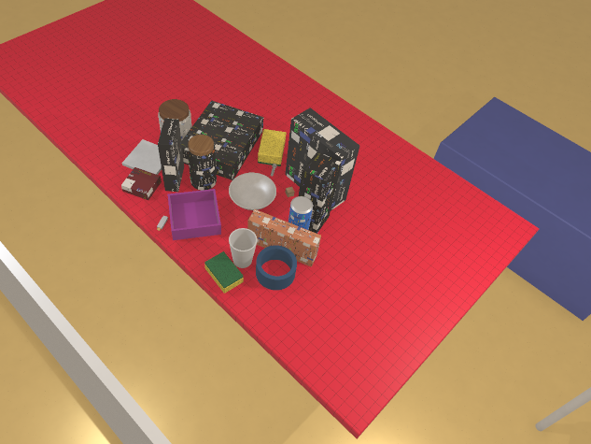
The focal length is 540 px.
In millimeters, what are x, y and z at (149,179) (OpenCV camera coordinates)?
(-385, -111, 1410)

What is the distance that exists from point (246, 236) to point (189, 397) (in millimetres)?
842

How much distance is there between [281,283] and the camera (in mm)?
1255

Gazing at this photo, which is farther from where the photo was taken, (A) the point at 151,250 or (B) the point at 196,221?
(A) the point at 151,250

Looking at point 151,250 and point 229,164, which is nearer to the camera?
point 229,164

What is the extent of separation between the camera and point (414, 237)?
1.407m

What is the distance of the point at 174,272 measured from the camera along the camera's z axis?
7.007ft

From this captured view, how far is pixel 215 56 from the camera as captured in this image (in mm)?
1787

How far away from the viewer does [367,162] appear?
5.102ft

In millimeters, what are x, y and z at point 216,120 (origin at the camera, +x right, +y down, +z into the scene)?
(-226, -289, 1522)

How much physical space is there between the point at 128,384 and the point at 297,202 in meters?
1.027

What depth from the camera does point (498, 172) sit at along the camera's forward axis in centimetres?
208.8

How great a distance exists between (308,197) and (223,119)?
0.409m

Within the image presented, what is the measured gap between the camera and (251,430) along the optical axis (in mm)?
1801

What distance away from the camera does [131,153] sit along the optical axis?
4.865 ft

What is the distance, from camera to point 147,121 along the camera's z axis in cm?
157.6

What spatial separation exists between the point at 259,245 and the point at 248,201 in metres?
0.142

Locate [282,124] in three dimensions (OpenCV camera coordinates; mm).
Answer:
(-40, -292, 1618)

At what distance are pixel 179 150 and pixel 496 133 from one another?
55.16 inches

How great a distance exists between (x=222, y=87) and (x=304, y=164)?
1.581 feet

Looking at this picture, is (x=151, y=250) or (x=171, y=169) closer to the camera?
(x=171, y=169)
